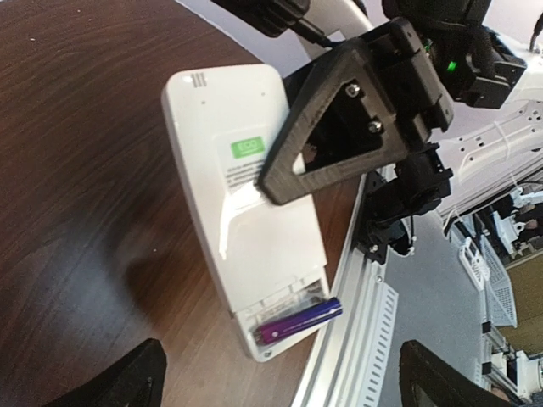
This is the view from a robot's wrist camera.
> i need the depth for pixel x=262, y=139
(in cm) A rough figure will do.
12 cm
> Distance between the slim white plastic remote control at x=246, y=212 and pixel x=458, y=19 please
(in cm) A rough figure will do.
19 cm
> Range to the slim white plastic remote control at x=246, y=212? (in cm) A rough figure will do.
11 cm
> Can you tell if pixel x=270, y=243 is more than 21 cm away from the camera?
no
